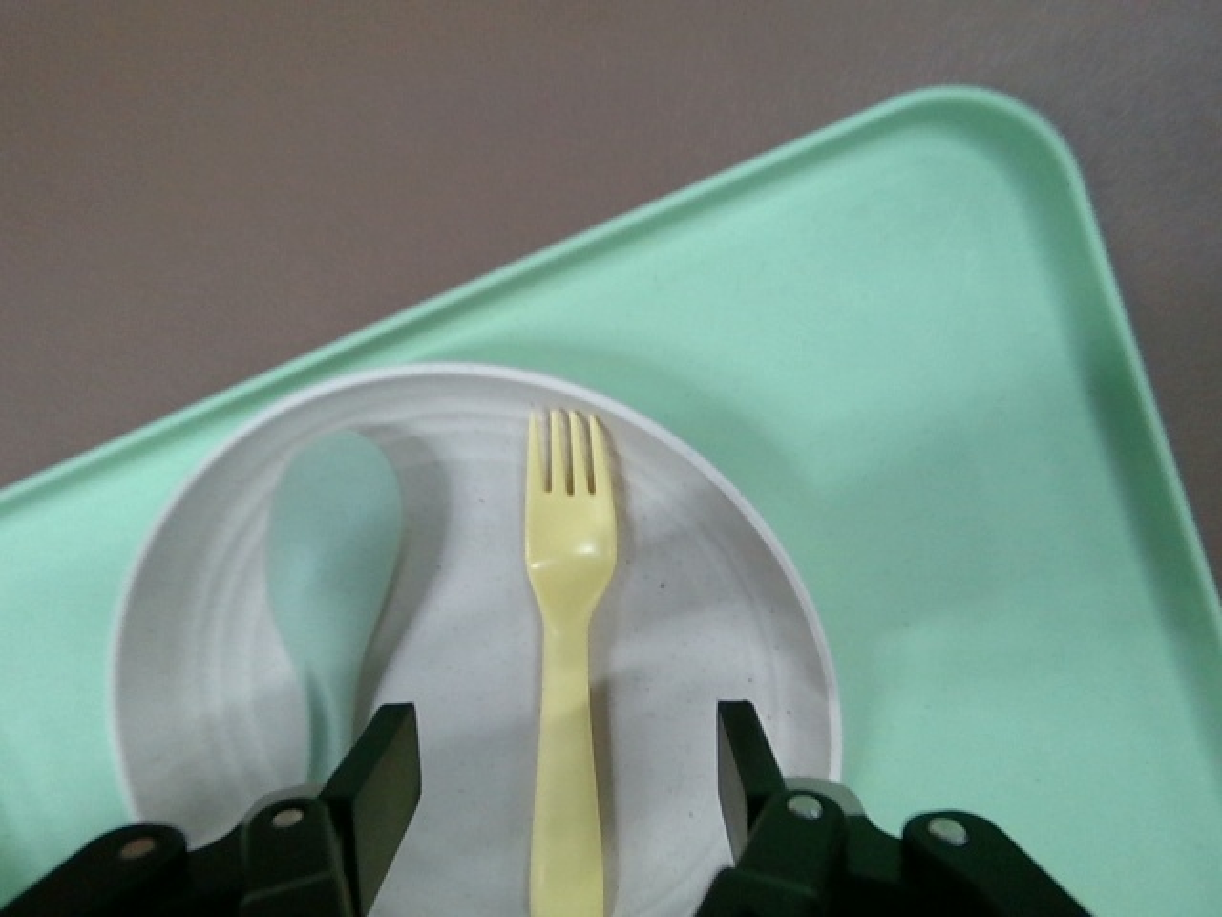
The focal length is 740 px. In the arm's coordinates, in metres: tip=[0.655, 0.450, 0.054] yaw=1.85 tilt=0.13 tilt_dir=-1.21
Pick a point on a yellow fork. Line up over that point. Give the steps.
Yellow fork: pixel (569, 614)
Going straight down, the gripper lands at: (597, 649)
Gap right in the picture ≈ -0.007 m
Gap up in the picture ≈ 0.012 m
Picture right, in the arm's axes = (cos(yaw), sin(yaw)) = (cos(1.85), sin(1.85)) = (-0.276, 0.961)
Picture up, in the arm's axes = (-sin(yaw), cos(yaw)) = (-0.961, -0.276)
Move = gap right × picture right + gap up × picture up = -0.007 × (-0.276, 0.961) + 0.012 × (-0.961, -0.276) = (-0.010, -0.010) m
New position = tip + move = (0.655, 0.450) + (-0.010, -0.010) = (0.645, 0.440) m
Length of the move = √((-0.010)² + (-0.010)²) = 0.014 m
Already lined up (within 0.02 m)? 0.014 < 0.02, so yes
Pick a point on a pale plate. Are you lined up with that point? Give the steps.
Pale plate: pixel (736, 595)
Going straight down, the gripper lands at: (597, 649)
Gap right in the picture ≈ 0.039 m
Gap up in the picture ≈ 0.018 m
Picture right, in the arm's axes = (cos(yaw), sin(yaw)) = (cos(1.85), sin(1.85)) = (-0.276, 0.961)
Picture up, in the arm's axes = (-sin(yaw), cos(yaw)) = (-0.961, -0.276)
Move = gap right × picture right + gap up × picture up = 0.039 × (-0.276, 0.961) + 0.018 × (-0.961, -0.276) = (-0.028, 0.033) m
New position = tip + move = (0.655, 0.450) + (-0.028, 0.033) = (0.627, 0.483) m
Length of the move = √((-0.028)² + 0.033²) = 0.043 m
Lined up (within 0.02 m)? 0.043 ≥ 0.02, so no
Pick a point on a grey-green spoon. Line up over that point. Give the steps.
Grey-green spoon: pixel (335, 554)
Going straight down, the gripper lands at: (597, 649)
Gap right in the picture ≈ -0.065 m
Gap up in the picture ≈ 0.032 m
Picture right, in the arm's axes = (cos(yaw), sin(yaw)) = (cos(1.85), sin(1.85)) = (-0.276, 0.961)
Picture up, in the arm's axes = (-sin(yaw), cos(yaw)) = (-0.961, -0.276)
Move = gap right × picture right + gap up × picture up = -0.065 × (-0.276, 0.961) + 0.032 × (-0.961, -0.276) = (-0.013, -0.071) m
New position = tip + move = (0.655, 0.450) + (-0.013, -0.071) = (0.642, 0.379) m
Length of the move = √((-0.013)² + (-0.071)²) = 0.072 m
Already lined up (within 0.02 m)? 0.072 ≥ 0.02, so no
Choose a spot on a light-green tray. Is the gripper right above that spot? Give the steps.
Light-green tray: pixel (919, 362)
Going straight down, the gripper lands at: (597, 649)
Gap right in the picture ≈ 0.087 m
Gap up in the picture ≈ 0.080 m
Picture right, in the arm's axes = (cos(yaw), sin(yaw)) = (cos(1.85), sin(1.85)) = (-0.276, 0.961)
Picture up, in the arm's axes = (-sin(yaw), cos(yaw)) = (-0.961, -0.276)
Move = gap right × picture right + gap up × picture up = 0.087 × (-0.276, 0.961) + 0.080 × (-0.961, -0.276) = (-0.101, 0.062) m
New position = tip + move = (0.655, 0.450) + (-0.101, 0.062) = (0.554, 0.512) m
Length of the move = √((-0.101)² + 0.062²) = 0.119 m
Lined up (within 0.02 m)? 0.119 ≥ 0.02, so no
